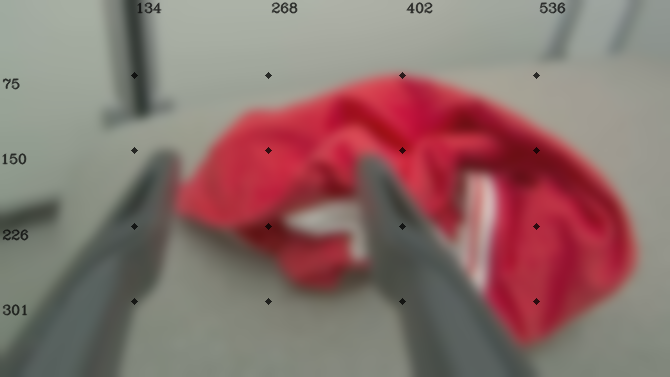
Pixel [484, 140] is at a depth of 11.3 inches.
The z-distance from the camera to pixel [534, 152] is 11.1 inches.
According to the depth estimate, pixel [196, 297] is 11.2 inches from the camera.
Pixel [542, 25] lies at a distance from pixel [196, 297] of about 45.4 inches.
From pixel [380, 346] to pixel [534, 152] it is 5.8 inches.
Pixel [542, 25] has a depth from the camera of 45.0 inches.
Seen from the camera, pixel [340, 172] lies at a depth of 9.6 inches.
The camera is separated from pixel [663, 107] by 23.9 inches.
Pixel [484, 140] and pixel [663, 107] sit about 18.2 inches from each other.
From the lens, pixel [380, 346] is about 10.7 inches away.
